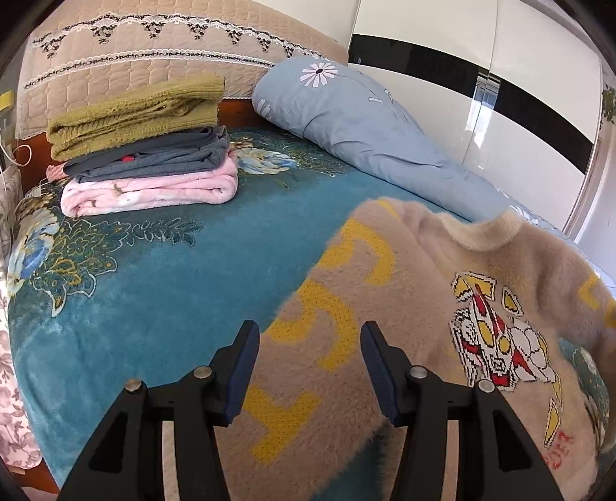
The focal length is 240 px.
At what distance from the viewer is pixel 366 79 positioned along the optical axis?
754 mm

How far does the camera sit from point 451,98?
1226mm

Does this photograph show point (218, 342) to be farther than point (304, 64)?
No

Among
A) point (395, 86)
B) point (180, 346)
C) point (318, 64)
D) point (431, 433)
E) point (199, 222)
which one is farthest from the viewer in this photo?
point (395, 86)

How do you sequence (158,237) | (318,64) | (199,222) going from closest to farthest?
(158,237), (199,222), (318,64)

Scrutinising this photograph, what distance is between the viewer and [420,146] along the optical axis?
701 mm

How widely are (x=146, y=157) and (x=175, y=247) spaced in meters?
0.164

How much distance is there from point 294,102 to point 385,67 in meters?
1.286

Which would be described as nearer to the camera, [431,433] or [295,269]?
[431,433]

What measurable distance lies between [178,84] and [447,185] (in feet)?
2.181

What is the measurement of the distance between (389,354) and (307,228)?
256 millimetres

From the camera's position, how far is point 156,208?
11.94 inches

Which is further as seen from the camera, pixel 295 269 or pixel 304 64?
pixel 304 64

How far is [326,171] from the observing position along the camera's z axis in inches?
22.68

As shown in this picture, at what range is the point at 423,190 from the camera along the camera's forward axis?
22.88 inches

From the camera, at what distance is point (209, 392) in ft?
0.216

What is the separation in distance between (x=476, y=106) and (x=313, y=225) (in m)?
1.720

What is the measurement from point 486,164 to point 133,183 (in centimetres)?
187.8

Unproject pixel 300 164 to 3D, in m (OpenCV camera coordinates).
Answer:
(-0.018, -0.216, 0.585)

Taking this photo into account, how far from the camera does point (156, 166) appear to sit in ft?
0.951

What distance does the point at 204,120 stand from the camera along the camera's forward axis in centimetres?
28.0

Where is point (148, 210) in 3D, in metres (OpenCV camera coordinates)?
(-0.233, -0.062, 0.295)

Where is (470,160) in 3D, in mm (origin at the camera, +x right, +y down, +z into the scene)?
(1136, -651, 1338)
